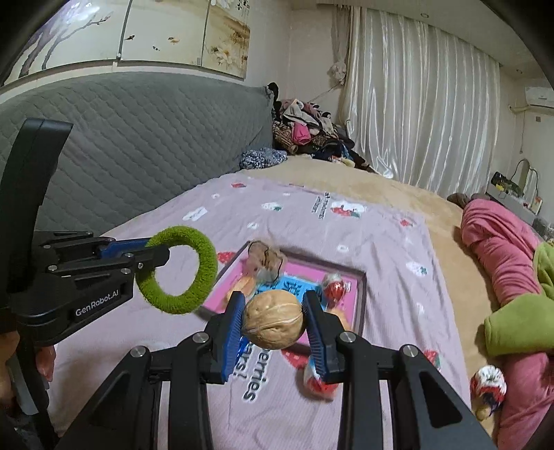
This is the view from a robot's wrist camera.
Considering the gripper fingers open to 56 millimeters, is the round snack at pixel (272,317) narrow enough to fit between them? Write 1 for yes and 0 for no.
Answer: 1
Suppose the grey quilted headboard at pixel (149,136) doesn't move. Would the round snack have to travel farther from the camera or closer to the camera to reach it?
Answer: Farther.
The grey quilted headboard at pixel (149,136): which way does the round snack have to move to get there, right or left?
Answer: Left.
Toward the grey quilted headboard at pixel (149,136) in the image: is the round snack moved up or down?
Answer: Up.
